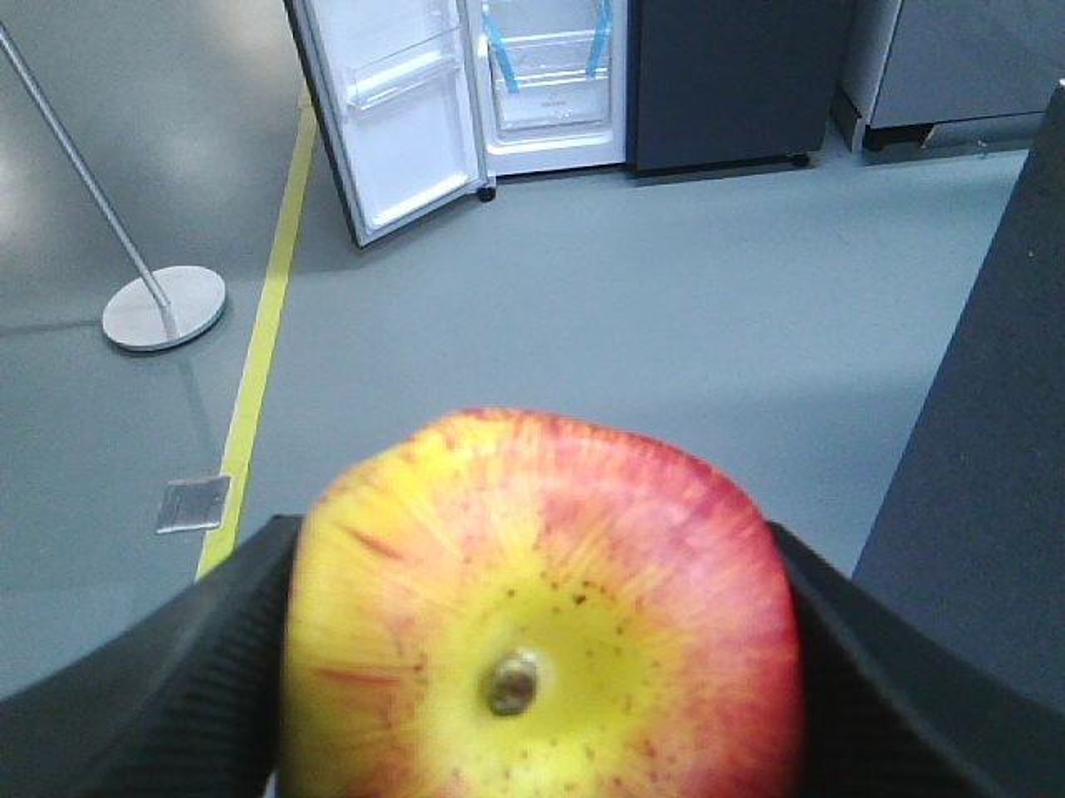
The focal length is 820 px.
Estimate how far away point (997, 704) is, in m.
0.073
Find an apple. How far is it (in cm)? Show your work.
Location: (541, 605)
Edge pixels: (290, 603), (791, 603)
Apparent span = 791 - 290 = 501 px
Actual span ≈ 5.7 cm
Depth = focal length · actual span / apparent span = 820 · 5.7 / 501 = 9.3 cm
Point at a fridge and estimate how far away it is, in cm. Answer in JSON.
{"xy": [441, 95], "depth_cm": 182.9}
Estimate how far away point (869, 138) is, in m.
2.098
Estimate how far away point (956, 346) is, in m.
0.752
